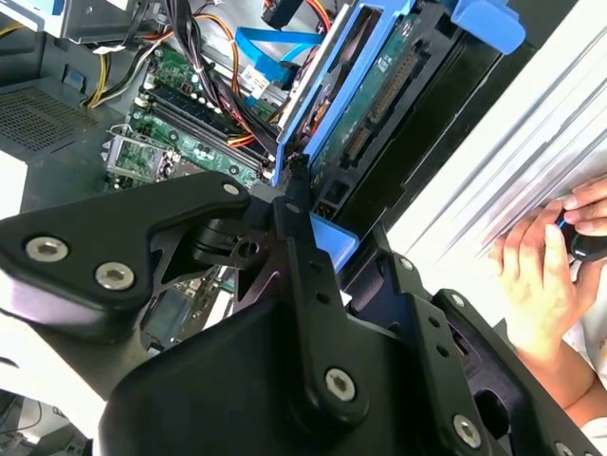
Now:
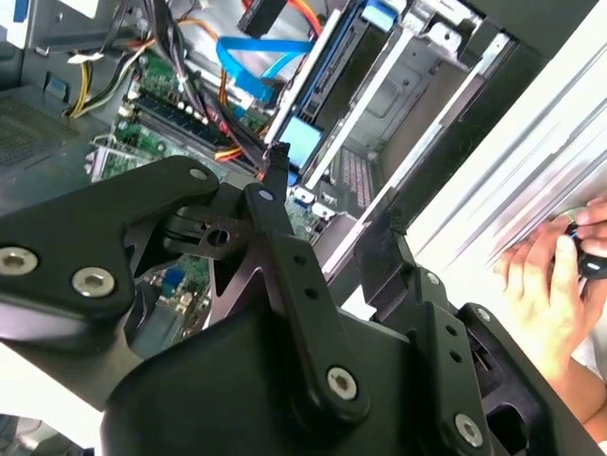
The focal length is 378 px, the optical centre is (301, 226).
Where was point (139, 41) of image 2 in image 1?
[156, 34]
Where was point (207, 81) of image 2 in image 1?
[219, 73]
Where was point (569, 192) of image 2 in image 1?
[561, 179]
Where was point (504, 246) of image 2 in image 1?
[498, 232]
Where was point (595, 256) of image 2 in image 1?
[588, 237]
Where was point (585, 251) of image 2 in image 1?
[579, 233]
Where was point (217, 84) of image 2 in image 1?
[229, 76]
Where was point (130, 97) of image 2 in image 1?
[146, 88]
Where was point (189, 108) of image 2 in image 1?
[201, 99]
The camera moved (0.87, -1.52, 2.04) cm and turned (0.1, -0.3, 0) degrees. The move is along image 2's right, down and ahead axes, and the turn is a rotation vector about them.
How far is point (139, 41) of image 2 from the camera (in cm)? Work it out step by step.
Same point in image 1: (156, 34)
Lens distortion: small
Without the rotation = (156, 34) rotated by (-0.1, 0.3, 0) degrees = (158, 35)
Parallax in x = 158 - 139 = 19 px
Pixels from centre = 158 - 301 = -143 px
Depth = (focal length · move right - pixels from centre · move ahead) / parallax = (378 · 0.87 - (-143) · 2.04) / 19 = (328.86 - (-291.72)) / 19 = 620.58 / 19 = 32.7 cm
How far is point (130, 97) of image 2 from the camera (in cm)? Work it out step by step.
Same point in image 1: (146, 88)
Lens distortion: small
Without the rotation = (146, 88) rotated by (-0.1, 0.3, 0) degrees = (148, 89)
Parallax in x = 148 - 130 = 18 px
Pixels from centre = 148 - 301 = -153 px
Depth = (focal length · move right - pixels from centre · move ahead) / parallax = (378 · 0.87 - (-153) · 2.04) / 18 = (328.86 - (-312.12)) / 18 = 640.98 / 18 = 35.6 cm
